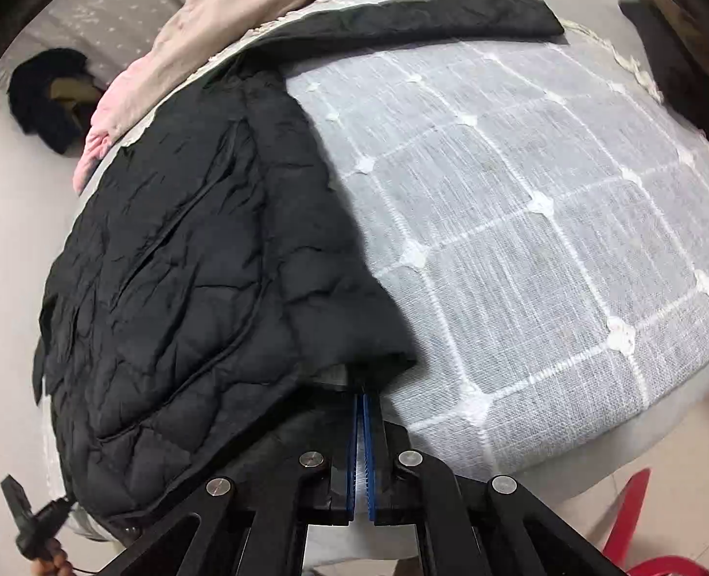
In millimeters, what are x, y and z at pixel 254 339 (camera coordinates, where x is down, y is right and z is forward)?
(22, -44, 126)

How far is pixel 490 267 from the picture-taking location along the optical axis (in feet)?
0.44

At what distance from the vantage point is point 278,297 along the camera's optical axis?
135 mm

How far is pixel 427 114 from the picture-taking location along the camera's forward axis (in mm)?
186

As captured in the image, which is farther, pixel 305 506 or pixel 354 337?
pixel 354 337

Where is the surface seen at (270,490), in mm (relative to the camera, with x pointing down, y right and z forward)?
(47, -21, 58)

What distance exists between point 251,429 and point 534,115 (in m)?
0.24

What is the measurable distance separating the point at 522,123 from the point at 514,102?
25 millimetres

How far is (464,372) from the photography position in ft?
0.40

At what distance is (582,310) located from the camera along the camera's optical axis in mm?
108

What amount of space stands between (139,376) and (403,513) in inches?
5.85

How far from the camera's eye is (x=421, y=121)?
0.18m

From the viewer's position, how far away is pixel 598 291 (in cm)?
10.7

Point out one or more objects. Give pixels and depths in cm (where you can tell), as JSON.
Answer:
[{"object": "cloth", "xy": [555, 224], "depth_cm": 12.7}, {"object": "jacket", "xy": [175, 283], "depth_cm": 15.0}, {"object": "red plastic stool", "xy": [626, 516]}]

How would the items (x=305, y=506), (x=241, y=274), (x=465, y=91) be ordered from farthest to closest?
(x=465, y=91)
(x=241, y=274)
(x=305, y=506)

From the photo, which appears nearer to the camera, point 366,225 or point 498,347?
point 498,347

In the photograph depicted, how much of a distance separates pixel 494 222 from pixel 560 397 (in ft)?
0.30

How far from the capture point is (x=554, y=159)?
0.14 metres
